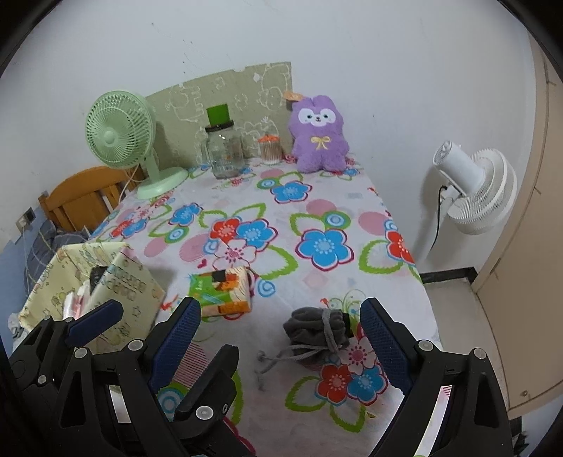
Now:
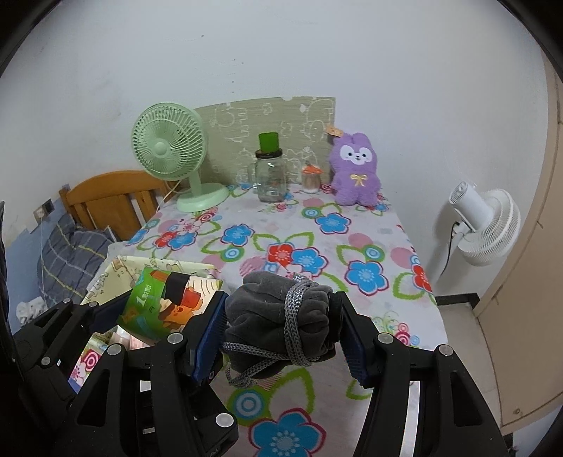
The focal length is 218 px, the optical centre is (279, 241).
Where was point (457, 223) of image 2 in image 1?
[445, 187]
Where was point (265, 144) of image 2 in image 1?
[214, 117]
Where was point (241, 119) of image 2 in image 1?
[195, 98]
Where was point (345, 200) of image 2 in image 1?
[307, 166]
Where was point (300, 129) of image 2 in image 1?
[256, 99]
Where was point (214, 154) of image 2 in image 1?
[172, 138]
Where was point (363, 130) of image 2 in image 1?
[325, 92]
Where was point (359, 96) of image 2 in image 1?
[316, 57]
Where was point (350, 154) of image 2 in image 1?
[309, 116]
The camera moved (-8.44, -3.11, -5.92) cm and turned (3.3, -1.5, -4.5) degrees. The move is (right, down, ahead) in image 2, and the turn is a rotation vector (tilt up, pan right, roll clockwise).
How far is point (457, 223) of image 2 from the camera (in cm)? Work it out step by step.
Same point in image 1: (445, 187)
Lens distortion: too large to triangulate
Depth ≈ 53.5 cm
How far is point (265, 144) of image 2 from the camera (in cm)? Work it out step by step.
Same point in image 1: (214, 117)
Lens distortion: too large to triangulate
Depth ≈ 50.9 cm
